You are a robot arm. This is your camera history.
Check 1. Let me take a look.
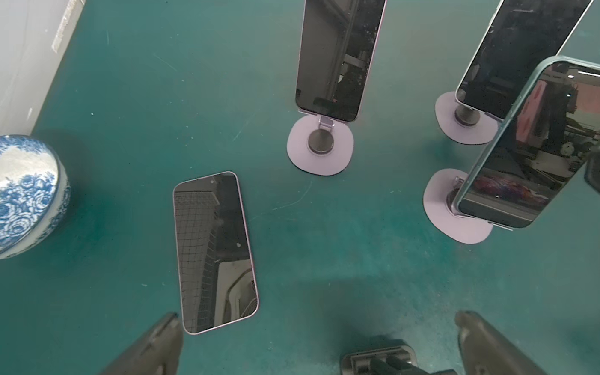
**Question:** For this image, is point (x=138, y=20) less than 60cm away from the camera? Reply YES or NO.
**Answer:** YES

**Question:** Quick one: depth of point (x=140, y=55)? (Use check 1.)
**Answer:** 41.6cm

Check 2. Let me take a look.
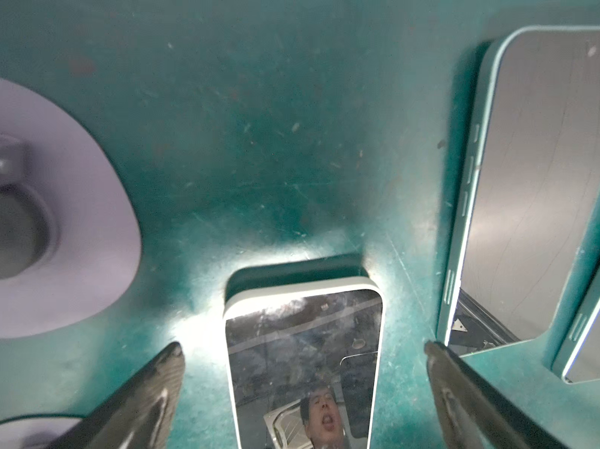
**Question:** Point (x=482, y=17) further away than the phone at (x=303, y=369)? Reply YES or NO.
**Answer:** NO

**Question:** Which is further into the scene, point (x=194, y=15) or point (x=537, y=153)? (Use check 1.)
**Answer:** point (x=194, y=15)

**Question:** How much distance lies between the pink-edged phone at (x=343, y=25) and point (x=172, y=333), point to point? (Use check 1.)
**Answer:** 21.3cm

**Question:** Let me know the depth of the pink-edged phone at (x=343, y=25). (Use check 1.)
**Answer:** 21.6cm

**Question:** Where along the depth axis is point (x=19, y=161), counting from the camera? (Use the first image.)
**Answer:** 32.6cm

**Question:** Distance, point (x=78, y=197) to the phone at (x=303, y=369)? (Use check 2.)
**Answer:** 11.1cm

